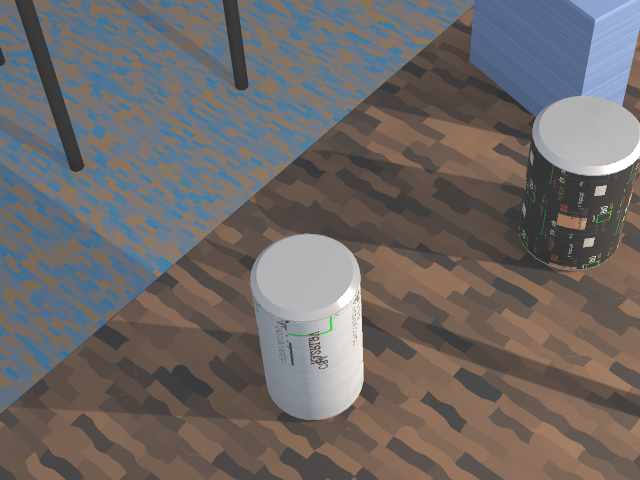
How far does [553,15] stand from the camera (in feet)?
2.67

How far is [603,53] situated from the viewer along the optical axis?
31.89 inches

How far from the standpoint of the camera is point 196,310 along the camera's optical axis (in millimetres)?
795

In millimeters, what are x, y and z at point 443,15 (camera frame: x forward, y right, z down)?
(2392, 268, -487)

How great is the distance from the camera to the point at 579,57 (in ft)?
2.66

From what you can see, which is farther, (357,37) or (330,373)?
(357,37)

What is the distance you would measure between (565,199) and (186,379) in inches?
11.23

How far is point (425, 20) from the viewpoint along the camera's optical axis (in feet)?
7.82

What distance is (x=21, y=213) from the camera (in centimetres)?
208.9

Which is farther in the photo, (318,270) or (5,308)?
(5,308)

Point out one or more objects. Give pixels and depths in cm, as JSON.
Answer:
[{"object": "can", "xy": [309, 324], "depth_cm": 64.3}]

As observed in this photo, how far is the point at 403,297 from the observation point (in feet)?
2.60

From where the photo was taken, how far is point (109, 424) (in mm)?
739

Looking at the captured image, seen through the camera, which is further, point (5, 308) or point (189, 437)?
point (5, 308)

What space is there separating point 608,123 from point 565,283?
123 mm

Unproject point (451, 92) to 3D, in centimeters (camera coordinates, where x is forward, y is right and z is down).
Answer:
(92.4, 11.0, -12.4)

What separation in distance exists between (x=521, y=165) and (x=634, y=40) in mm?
126

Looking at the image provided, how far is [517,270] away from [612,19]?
192mm
